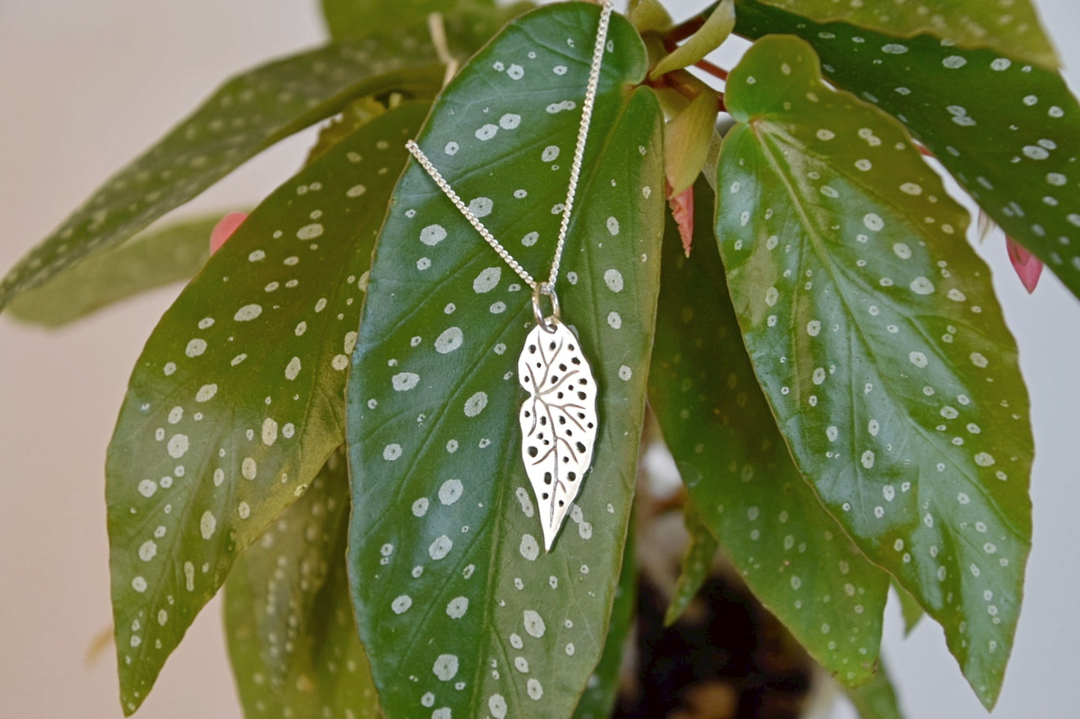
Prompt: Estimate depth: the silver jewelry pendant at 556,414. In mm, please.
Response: I'd say 189 millimeters.

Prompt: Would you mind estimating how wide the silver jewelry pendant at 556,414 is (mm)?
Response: 12 millimeters or so.

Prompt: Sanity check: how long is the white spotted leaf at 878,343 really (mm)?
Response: I'd guess 113 millimeters.

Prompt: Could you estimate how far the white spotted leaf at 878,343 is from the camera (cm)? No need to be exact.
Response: Roughly 20 centimeters from the viewpoint.

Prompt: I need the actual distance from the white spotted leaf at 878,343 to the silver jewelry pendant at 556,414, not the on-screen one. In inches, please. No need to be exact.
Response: ~2 inches

